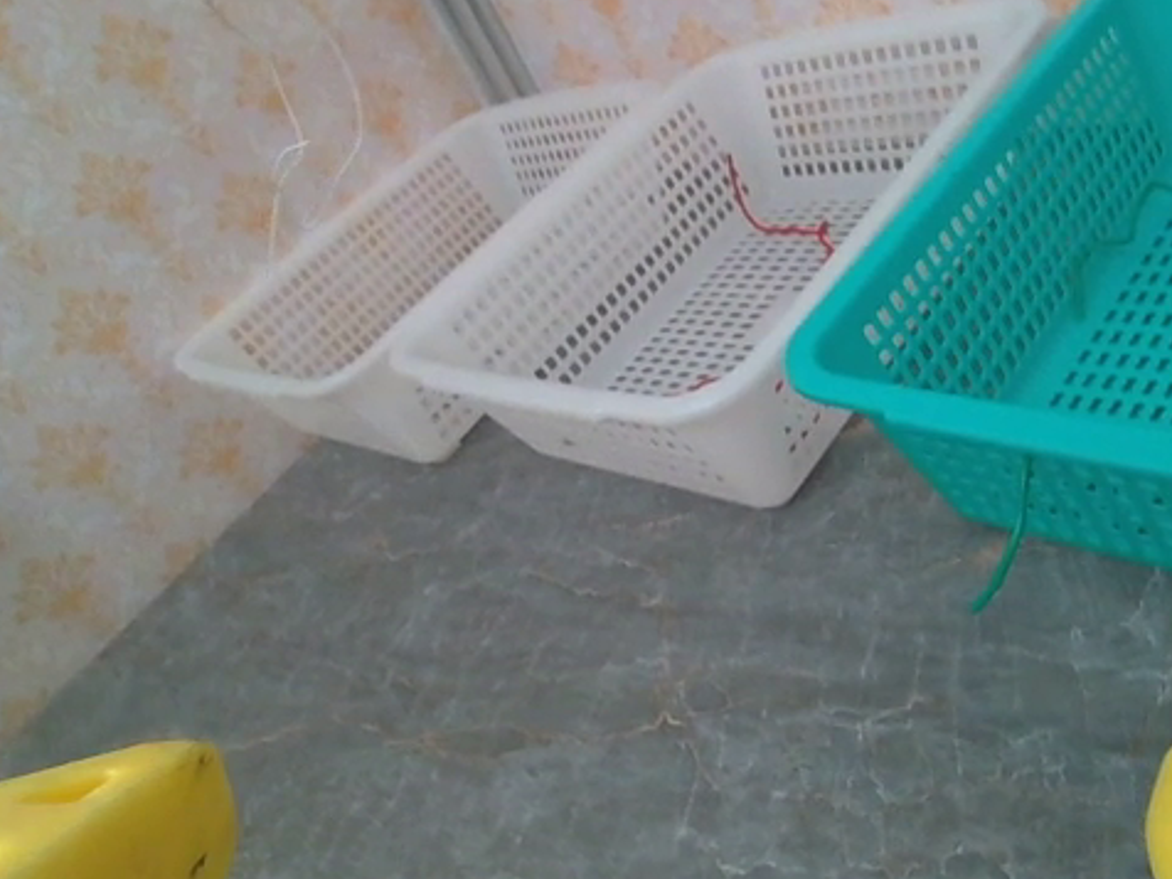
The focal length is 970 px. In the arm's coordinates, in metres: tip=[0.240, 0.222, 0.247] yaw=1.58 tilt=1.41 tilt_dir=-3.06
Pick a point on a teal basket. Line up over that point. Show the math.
Teal basket: at (1155, 328)
Going straight down, the gripper lands: below the image
Error right in the image ≈ 0.137 m
Error up in the image ≈ 0.329 m
Image right, in the arm's axes = (cos(yaw), sin(yaw)) = (cos(1.58), sin(1.58)) = (-0.009, 1.000)
Image up, in the arm's axes = (-sin(yaw), cos(yaw)) = (-1.000, -0.009)
Move = error right × image right + error up × image up = 0.137 × (-0.009, 1.000) + 0.329 × (-1.000, -0.009) = (-0.330, 0.134) m
New position = tip + move = (0.240, 0.222) + (-0.330, 0.134) = (-0.090, 0.356) m
Distance to move = √((-0.330)² + 0.134²) = 0.356 m
Lined up before moving (within 0.02 m)? 0.356 ≥ 0.02, so no
